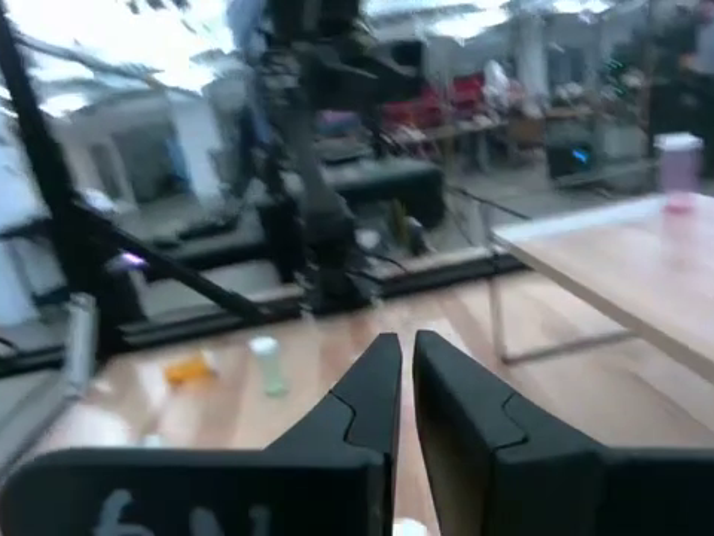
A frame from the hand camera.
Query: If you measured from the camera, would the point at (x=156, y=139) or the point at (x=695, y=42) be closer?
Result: the point at (x=156, y=139)
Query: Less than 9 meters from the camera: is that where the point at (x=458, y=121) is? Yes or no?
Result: yes
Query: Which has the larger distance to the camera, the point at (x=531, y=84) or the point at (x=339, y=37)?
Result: the point at (x=531, y=84)
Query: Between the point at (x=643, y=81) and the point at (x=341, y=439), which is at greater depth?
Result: the point at (x=643, y=81)
